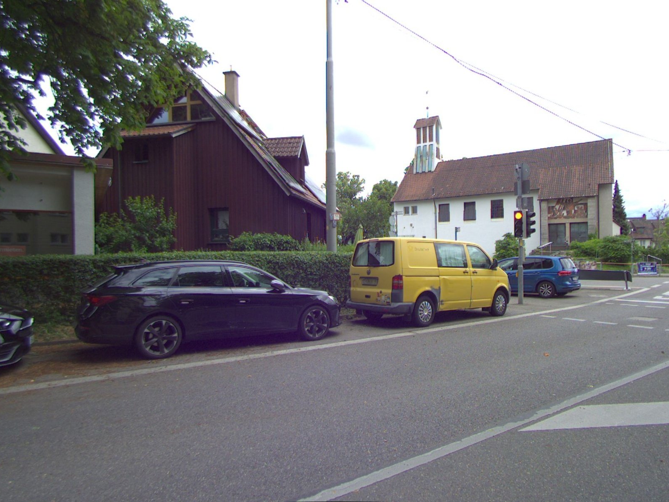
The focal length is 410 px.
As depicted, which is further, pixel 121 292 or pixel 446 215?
pixel 446 215

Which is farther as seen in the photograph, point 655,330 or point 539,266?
point 539,266

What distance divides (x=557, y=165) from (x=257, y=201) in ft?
141

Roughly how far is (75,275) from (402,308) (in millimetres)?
6548

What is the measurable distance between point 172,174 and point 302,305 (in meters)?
10.3

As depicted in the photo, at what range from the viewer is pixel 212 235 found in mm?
17168

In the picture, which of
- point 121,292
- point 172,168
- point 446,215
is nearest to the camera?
point 121,292

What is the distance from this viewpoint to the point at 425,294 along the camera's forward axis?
9308 millimetres

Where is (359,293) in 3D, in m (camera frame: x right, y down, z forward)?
(0.58, 0.94, 9.48)

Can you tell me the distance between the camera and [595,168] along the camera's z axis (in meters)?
44.6

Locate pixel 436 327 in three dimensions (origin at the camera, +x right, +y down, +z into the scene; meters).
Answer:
(2.13, 1.52, 8.52)

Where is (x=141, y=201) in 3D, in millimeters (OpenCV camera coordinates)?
(-6505, -1599, 13979)

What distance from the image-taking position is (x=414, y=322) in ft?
30.1

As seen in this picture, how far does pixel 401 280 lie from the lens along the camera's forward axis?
8815 millimetres

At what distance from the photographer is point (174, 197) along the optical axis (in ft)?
51.2

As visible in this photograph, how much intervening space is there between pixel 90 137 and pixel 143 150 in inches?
377

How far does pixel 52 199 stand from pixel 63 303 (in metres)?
5.69

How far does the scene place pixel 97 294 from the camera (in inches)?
232

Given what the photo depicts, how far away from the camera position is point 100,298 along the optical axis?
230 inches

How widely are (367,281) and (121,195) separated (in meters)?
11.4

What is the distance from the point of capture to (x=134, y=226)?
46.8 feet

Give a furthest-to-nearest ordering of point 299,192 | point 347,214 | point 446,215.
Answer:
1. point 446,215
2. point 347,214
3. point 299,192

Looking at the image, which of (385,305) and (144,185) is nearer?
(385,305)
